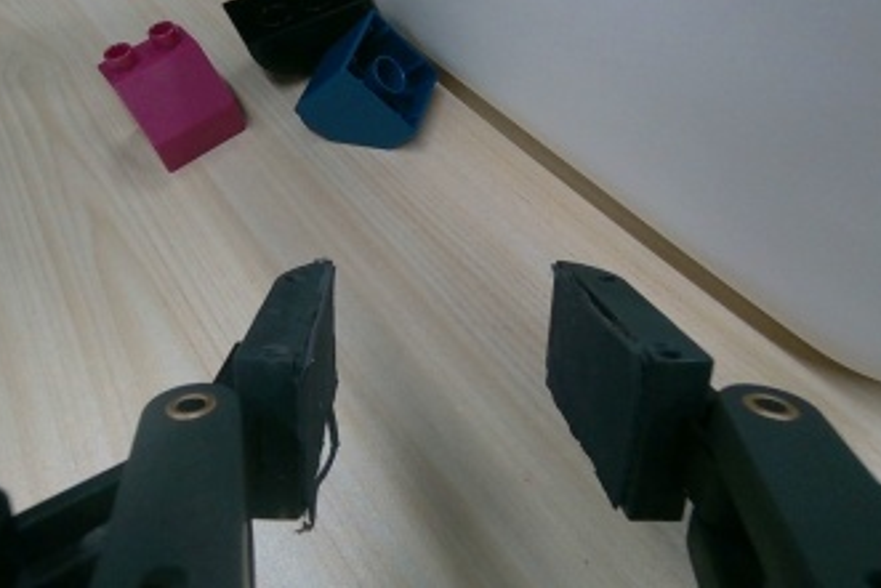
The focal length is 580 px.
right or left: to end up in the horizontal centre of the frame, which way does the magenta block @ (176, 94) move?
right
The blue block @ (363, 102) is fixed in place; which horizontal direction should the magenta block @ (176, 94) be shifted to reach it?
right
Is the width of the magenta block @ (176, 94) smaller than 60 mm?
Yes.
